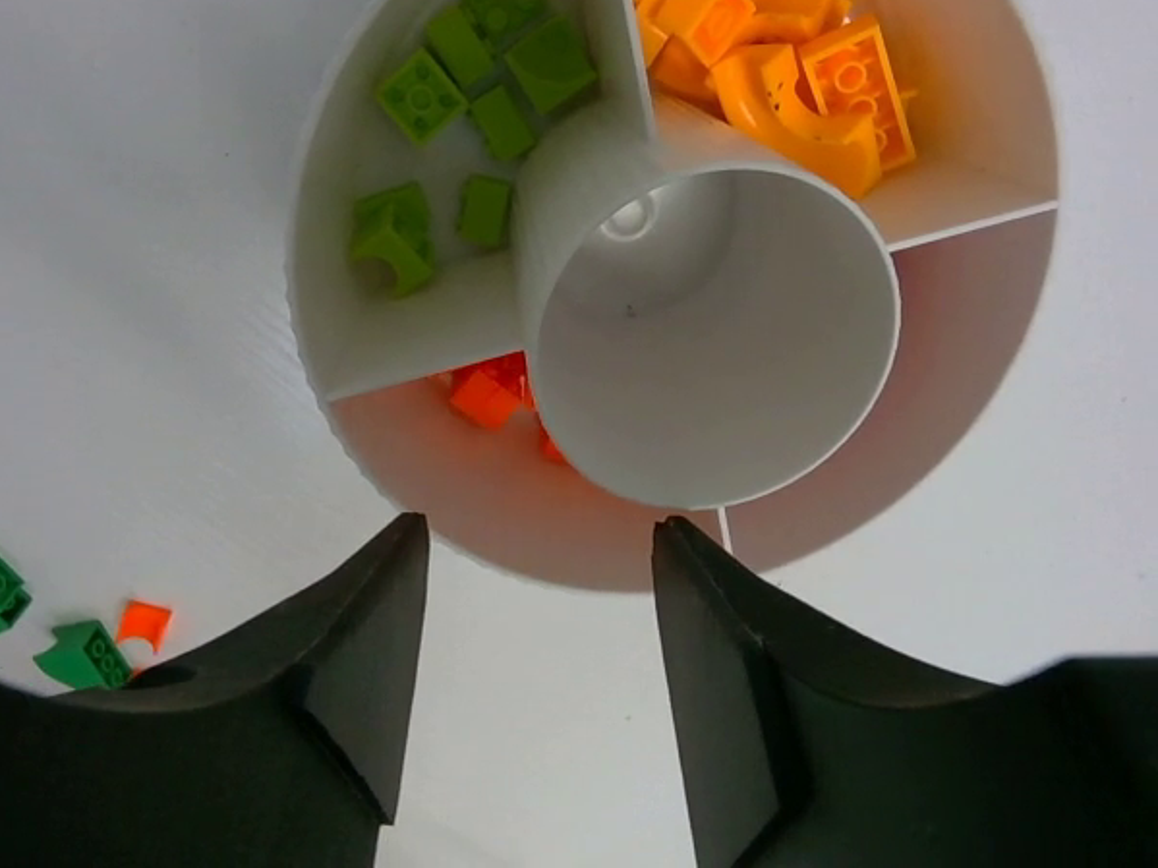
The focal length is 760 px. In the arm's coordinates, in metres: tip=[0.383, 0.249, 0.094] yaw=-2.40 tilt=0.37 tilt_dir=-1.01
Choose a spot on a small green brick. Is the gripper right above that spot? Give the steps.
Small green brick: at (550, 64)
Spot straight below the gripper: (523, 372)
Error right in the picture ≈ 0.007 m
Error up in the picture ≈ 0.077 m
Picture right, in the arm's axes = (cos(yaw), sin(yaw)) = (cos(-2.40), sin(-2.40)) = (-0.737, -0.675)
Picture up, in the arm's axes = (-sin(yaw), cos(yaw)) = (0.675, -0.737)
Move = error right × picture right + error up × picture up = 0.007 × (-0.737, -0.675) + 0.077 × (0.675, -0.737) = (0.047, -0.061) m
Target = tip + move = (0.383, 0.249) + (0.047, -0.061) = (0.430, 0.188) m
Length of the move = √(0.047² + (-0.061)²) = 0.077 m
Lined up (within 0.02 m)? 0.077 ≥ 0.02, so no
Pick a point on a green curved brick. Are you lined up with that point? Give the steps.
Green curved brick: at (416, 95)
Spot straight below the gripper: (523, 372)
Error right in the picture ≈ -0.024 m
Error up in the picture ≈ 0.070 m
Picture right, in the arm's axes = (cos(yaw), sin(yaw)) = (cos(-2.40), sin(-2.40)) = (-0.737, -0.675)
Picture up, in the arm's axes = (-sin(yaw), cos(yaw)) = (0.675, -0.737)
Move = error right × picture right + error up × picture up = -0.024 × (-0.737, -0.675) + 0.070 × (0.675, -0.737) = (0.065, -0.035) m
Target = tip + move = (0.383, 0.249) + (0.065, -0.035) = (0.448, 0.214) m
Length of the move = √(0.065² + (-0.035)²) = 0.074 m
Lined up (within 0.02 m)? 0.074 ≥ 0.02, so no
